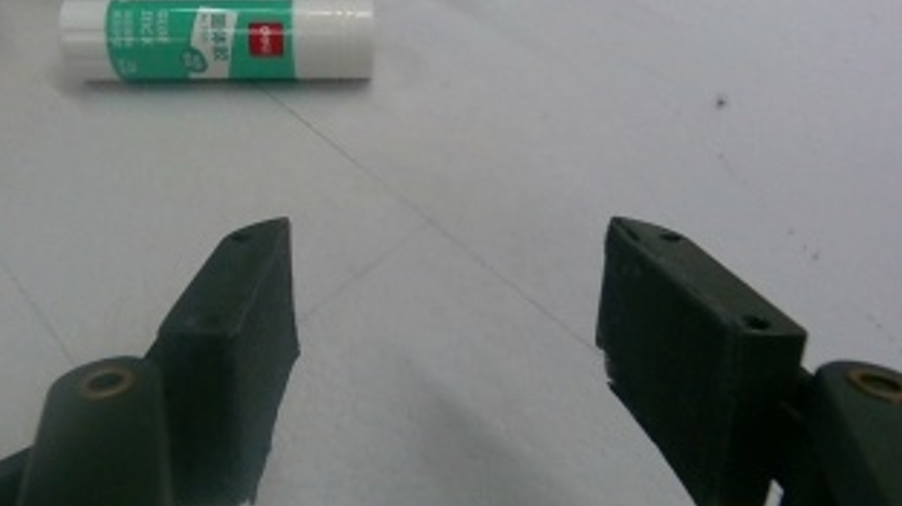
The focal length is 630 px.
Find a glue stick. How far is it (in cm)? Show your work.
Location: (278, 36)
Endpoints: (62, 39), (371, 39)
Apparent size = 371 - 62 = 309 px
True size ≈ 9.4 cm
Distance from the camera = focal length * true size / apparent size = 630 * 9.4 / 309 = 19.2 cm
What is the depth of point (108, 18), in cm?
19.0
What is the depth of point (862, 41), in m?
0.243
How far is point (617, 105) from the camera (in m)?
0.212
